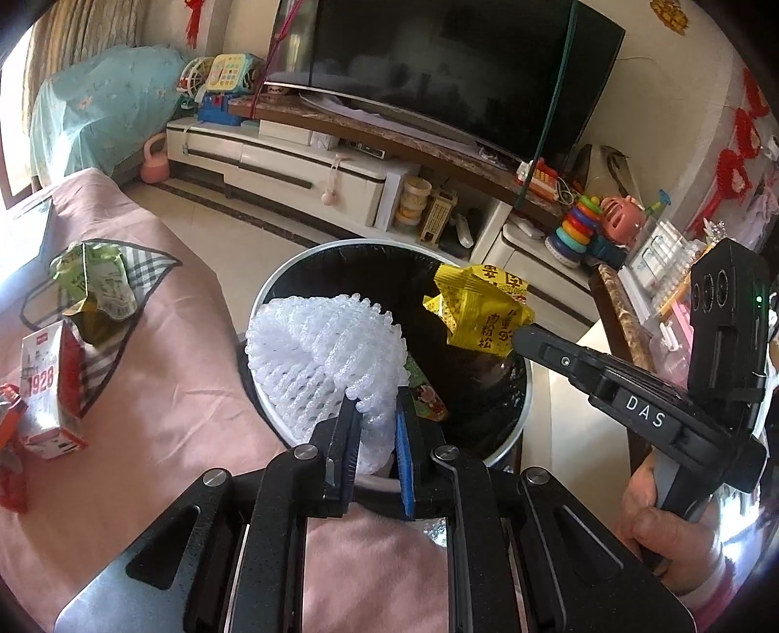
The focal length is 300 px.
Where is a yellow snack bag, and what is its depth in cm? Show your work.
Pixel: (480, 304)
Endpoints: (470, 349), (488, 264)
Size in pixels = sqrt((488 - 470)^2 + (349 - 264)^2) = 87 px
Real size: about 5.1 cm
Distance = focal length * real size / size in pixels = 300 * 5.1 / 87 = 17.6 cm
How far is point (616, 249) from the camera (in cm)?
70.0
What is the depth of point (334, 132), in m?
0.834
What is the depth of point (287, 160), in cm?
93.3
